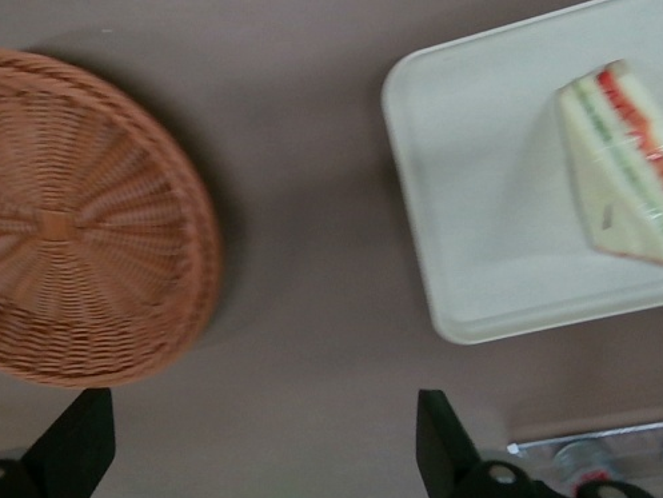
[request] Give the 3D distance separating point (287,489) and point (551,265). (in inches) Roughly is fine.
[reply] 15 inches
[request] In this picture, how far from the camera is point (386,52) (inches)? Roughly is fine.
[reply] 15 inches
[request] Please determine whether point (287,489) is closer to the camera than point (420,321). (yes/no)
[reply] no
[request] What's the range from the camera to point (331,242) (inches)? Roughly is fine.
[reply] 18 inches
[request] the depth at point (551,265) (inches)? Roughly is fine.
[reply] 18 inches
